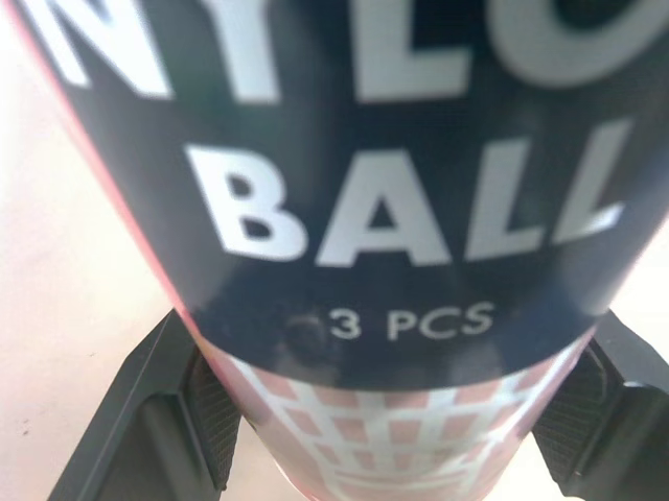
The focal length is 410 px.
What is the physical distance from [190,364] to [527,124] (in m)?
0.054

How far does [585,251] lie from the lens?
0.049 meters

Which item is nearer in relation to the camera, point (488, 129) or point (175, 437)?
point (488, 129)

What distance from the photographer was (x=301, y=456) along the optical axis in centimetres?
6.3

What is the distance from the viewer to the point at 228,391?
65 millimetres

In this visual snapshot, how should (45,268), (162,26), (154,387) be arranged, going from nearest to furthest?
(162,26) < (154,387) < (45,268)

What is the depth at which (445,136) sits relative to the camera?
1.51 inches

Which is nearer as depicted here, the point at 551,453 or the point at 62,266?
the point at 551,453

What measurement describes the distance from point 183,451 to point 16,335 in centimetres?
7.7

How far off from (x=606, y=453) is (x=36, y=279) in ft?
0.457

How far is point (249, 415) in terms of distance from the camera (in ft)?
0.215

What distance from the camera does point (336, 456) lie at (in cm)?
6.0

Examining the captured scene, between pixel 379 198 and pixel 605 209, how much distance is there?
0.026m

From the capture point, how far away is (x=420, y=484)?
63 millimetres

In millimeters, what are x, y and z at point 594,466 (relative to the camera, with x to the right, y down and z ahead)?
(39, 33, 62)

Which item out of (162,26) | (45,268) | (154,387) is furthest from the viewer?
(45,268)

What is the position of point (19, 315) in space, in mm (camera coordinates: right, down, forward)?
(-86, 18, 110)

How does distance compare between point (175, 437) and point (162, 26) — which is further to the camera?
point (175, 437)

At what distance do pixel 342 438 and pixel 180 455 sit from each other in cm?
2.5

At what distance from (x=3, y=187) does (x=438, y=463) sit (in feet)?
0.477

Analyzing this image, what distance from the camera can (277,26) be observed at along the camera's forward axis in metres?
0.033

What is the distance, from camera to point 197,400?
61mm

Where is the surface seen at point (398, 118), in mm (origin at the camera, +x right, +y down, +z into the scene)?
(6, -12, 38)
